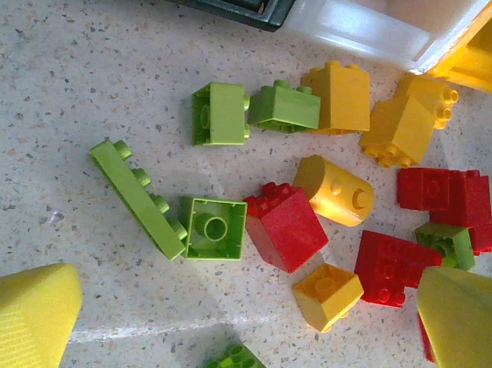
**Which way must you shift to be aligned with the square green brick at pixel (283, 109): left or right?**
right

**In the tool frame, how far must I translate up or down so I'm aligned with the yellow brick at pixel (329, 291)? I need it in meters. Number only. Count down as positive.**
0.093

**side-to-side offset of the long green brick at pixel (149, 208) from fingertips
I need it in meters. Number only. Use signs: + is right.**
-0.046

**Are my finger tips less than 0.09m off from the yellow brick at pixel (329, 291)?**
Nope.

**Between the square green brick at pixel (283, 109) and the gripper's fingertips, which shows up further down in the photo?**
The gripper's fingertips.

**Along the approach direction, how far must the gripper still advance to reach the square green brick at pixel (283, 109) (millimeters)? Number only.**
114

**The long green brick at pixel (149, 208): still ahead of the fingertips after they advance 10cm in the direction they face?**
Nope.

